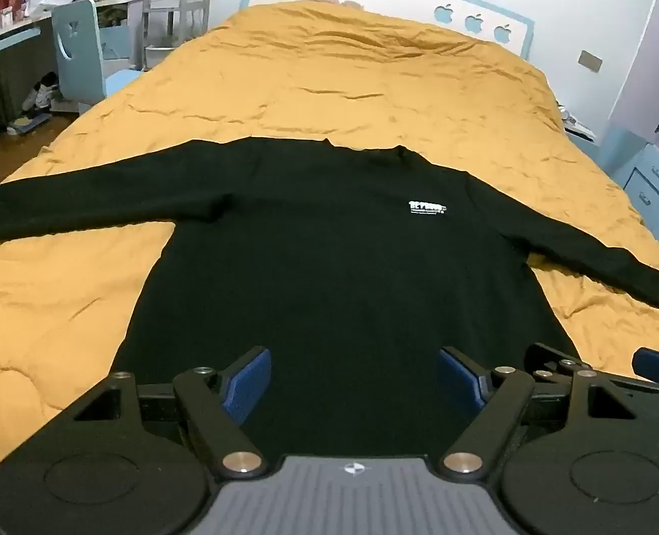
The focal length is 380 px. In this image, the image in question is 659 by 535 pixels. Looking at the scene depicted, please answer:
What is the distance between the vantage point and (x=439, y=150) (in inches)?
34.46

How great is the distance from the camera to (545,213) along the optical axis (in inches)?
28.95

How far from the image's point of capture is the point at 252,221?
1.787 ft

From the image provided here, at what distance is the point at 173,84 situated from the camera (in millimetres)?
910

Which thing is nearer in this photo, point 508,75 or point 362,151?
point 362,151

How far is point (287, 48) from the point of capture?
1360 mm

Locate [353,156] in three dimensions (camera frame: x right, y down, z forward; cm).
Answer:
(4.6, -22.0, 72.9)

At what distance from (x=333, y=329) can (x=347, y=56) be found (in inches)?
54.94

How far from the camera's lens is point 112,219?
0.491 metres

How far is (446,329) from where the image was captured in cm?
45.2

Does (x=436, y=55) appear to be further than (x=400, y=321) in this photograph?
Yes

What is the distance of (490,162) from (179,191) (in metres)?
0.733

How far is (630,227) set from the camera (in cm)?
80.2

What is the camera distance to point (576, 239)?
0.655 meters

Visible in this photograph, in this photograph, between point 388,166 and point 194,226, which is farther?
point 388,166

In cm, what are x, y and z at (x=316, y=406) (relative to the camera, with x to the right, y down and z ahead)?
(-1.4, 13.4, 34.9)

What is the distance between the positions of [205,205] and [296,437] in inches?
14.25

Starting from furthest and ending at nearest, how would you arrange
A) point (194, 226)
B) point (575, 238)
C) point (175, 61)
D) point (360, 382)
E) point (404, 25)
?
point (404, 25) > point (175, 61) > point (575, 238) > point (194, 226) > point (360, 382)

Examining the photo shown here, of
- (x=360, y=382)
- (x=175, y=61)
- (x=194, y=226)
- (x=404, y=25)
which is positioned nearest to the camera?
(x=360, y=382)

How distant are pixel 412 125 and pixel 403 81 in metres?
0.486

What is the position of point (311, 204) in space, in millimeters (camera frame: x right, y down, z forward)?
(-29, -98, 591)

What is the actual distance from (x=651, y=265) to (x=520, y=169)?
0.437m

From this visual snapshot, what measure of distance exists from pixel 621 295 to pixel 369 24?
1.522 m
